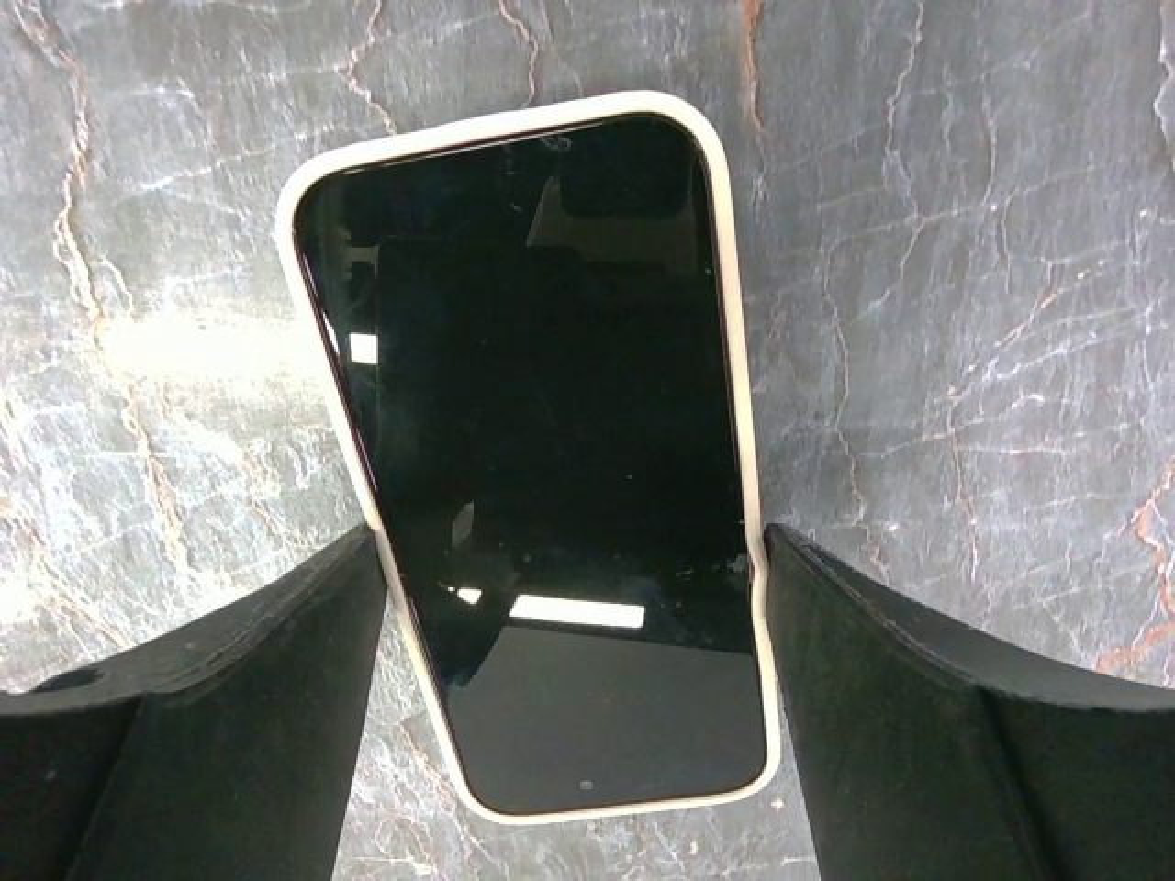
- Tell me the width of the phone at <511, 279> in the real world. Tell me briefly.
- Probably around 3.0 inches.
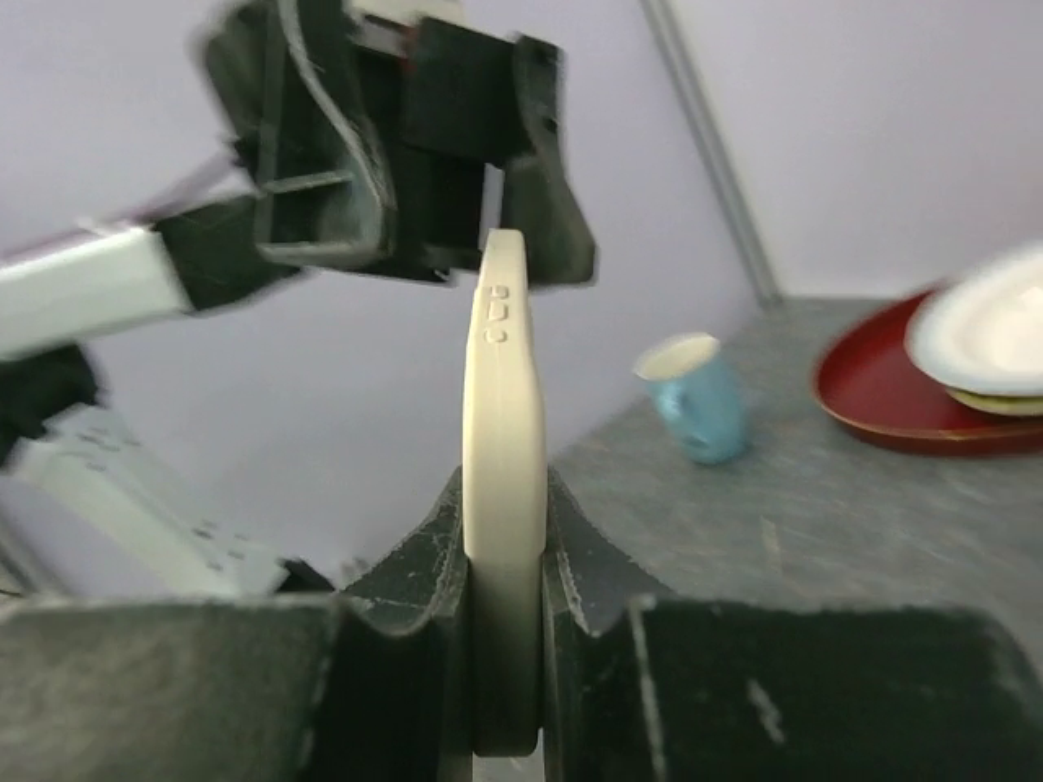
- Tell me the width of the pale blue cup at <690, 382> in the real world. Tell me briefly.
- Probably around 3.2 inches.
